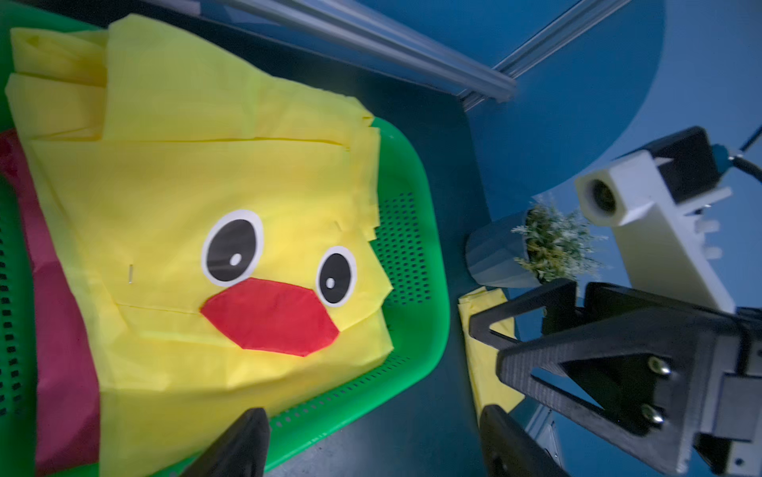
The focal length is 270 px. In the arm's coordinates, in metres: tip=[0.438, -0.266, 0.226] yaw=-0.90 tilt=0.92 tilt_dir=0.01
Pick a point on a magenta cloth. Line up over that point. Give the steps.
Magenta cloth: pixel (62, 330)
Spot straight below the gripper: (256, 349)
Error right in the image ≈ -0.111 m
Error up in the image ≈ 0.018 m
Image right, in the arm's axes = (cos(yaw), sin(yaw)) = (cos(-0.90), sin(-0.90)) = (0.622, -0.783)
Image up, in the arm's axes = (-sin(yaw), cos(yaw)) = (0.783, 0.622)
Move = error right * image right + error up * image up = -0.111 * (0.622, -0.783) + 0.018 * (0.783, 0.622) = (-0.055, 0.098) m
Target = tip + move = (0.438, -0.266) + (-0.055, 0.098) = (0.383, -0.168) m
Distance to move = sqrt((-0.055)^2 + 0.098^2) = 0.112 m
Lined up already (within 0.02 m)? 0.112 >= 0.02, so no
